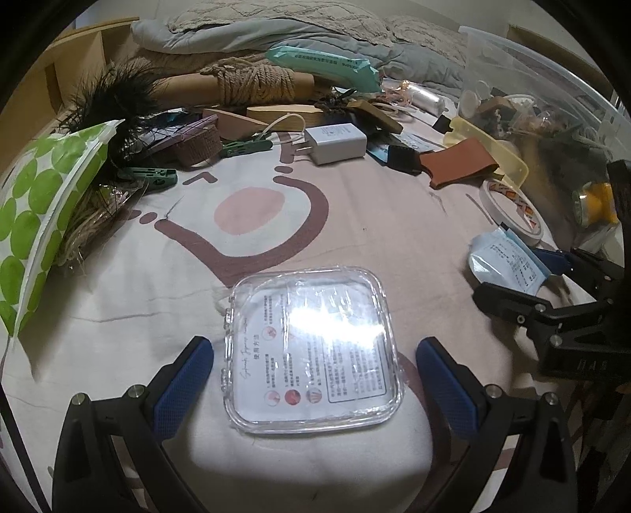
How long would a straight line from point (302, 461) to point (222, 100) be? Report lengths in inches. Number only. 12.1
How long would a straight line from point (390, 298) to point (452, 298) be? Report lengths in inches. Number only. 1.6
How long would a straight line from point (181, 218) to point (331, 122) be? Report lengths in inches. Number only. 6.7
hey which is further back, point (222, 100) or point (452, 298) point (222, 100)
please estimate depth for point (302, 461)
Report lengths in inches. Number only. 2.9
Where along the depth axis is point (331, 122), counting from the camera? Report lengths in inches. Number only. 8.4
depth of point (129, 290)
Report lengths in inches. Number only. 4.2
